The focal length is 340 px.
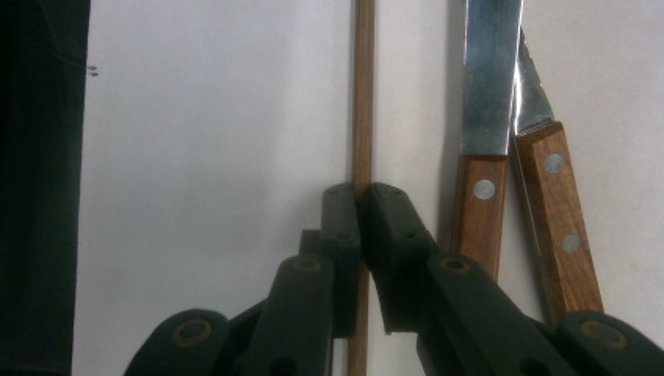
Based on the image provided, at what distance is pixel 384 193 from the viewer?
8.9cm

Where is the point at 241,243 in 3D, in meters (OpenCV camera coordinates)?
(-0.029, 0.018, 0.110)

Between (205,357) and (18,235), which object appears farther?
(18,235)

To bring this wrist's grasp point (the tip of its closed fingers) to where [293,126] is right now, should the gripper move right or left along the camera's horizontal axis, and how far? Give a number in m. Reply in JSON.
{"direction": "left", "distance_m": 0.020}

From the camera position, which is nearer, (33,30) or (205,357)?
(205,357)

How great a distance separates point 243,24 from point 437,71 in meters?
0.059

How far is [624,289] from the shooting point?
12.4 centimetres

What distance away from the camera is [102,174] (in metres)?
0.102

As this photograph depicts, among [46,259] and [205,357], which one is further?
[46,259]

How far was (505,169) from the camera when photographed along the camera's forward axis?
98 millimetres

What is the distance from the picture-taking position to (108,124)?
10.0 cm

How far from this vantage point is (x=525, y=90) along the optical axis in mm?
97

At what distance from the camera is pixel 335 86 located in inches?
4.02

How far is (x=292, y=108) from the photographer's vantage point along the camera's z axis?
0.336 feet

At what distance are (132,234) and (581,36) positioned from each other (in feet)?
0.503

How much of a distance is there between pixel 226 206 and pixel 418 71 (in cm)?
7.2

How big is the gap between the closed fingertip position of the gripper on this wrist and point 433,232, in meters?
0.026

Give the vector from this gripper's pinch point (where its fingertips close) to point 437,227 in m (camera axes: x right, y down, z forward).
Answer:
(0.027, 0.007, 0.001)

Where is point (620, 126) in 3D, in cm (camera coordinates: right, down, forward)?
(9.6, -2.0, 11.1)

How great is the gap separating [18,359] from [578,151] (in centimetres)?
20.0

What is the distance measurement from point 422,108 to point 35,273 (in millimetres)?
134

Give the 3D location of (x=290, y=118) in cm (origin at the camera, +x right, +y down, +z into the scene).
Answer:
(-1.2, -2.1, 10.3)

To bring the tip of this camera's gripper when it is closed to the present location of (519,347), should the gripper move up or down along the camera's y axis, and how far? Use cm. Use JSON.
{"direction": "down", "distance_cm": 1.6}

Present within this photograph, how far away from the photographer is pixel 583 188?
4.52 inches

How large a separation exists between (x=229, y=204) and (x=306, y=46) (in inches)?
2.10
